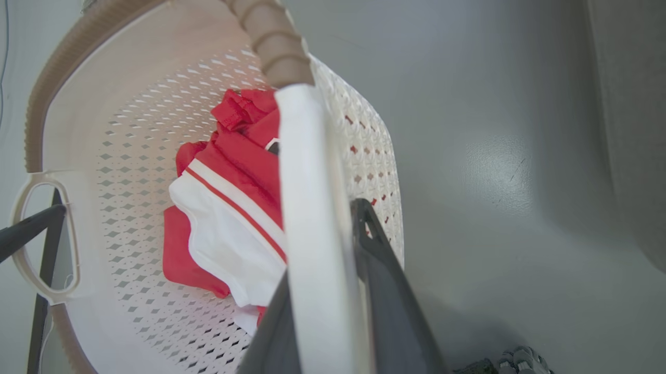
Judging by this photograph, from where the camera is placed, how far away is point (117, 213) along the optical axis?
22.1 cm

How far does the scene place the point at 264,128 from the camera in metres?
0.178

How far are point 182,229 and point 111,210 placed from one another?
0.071 meters

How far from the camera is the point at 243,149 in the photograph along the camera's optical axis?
0.583 ft

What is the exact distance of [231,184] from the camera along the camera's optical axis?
0.570 feet

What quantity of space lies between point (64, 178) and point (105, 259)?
0.076 meters

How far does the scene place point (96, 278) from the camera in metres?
0.207

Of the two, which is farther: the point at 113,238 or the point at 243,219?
the point at 113,238

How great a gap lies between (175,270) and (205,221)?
0.231ft

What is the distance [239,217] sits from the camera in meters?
0.169

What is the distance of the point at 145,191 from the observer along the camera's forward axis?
0.766ft

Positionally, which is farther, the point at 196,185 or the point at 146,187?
the point at 146,187

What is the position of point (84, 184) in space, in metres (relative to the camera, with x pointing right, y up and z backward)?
(-0.207, 0.002, -0.203)

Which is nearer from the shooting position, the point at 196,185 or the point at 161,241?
the point at 196,185

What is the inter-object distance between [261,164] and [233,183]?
0.023 metres

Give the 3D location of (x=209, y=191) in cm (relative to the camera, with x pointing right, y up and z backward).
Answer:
(-8.6, -0.3, -17.7)

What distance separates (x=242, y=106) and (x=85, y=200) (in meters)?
0.159

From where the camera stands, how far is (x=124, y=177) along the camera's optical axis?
220 millimetres

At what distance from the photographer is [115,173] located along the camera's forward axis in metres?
0.215

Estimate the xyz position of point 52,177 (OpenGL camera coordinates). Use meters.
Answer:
(-0.216, 0.008, -0.184)

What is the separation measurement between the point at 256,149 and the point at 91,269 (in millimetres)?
183
